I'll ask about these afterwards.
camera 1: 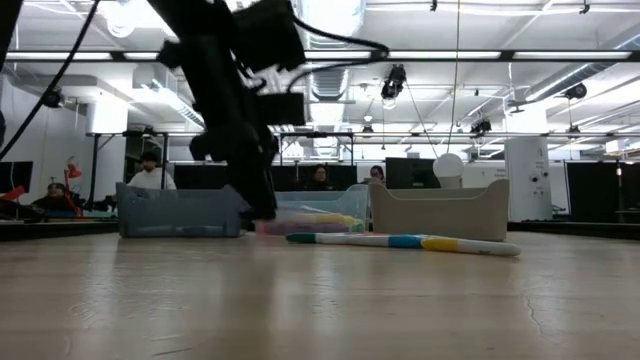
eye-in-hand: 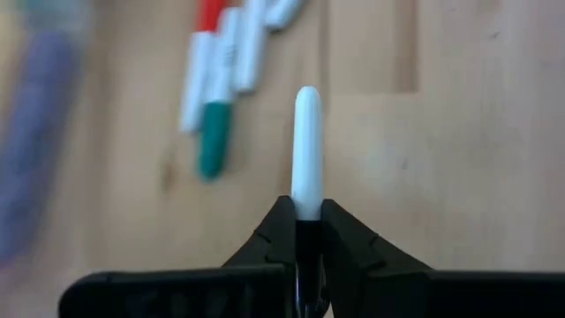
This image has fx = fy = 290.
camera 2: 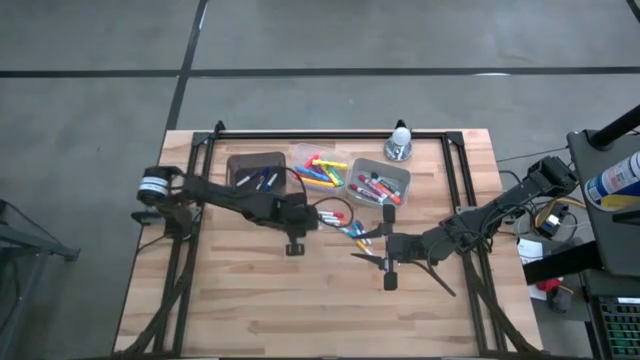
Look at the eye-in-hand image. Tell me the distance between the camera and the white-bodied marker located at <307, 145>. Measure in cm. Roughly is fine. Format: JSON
{"result_cm": 11}
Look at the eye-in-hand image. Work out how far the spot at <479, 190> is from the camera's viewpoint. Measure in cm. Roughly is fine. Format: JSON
{"result_cm": 13}
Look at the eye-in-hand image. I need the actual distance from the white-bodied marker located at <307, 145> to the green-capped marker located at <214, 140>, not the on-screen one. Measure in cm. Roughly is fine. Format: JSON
{"result_cm": 5}
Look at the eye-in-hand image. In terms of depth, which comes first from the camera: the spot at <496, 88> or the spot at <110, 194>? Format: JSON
{"result": "spot at <496, 88>"}
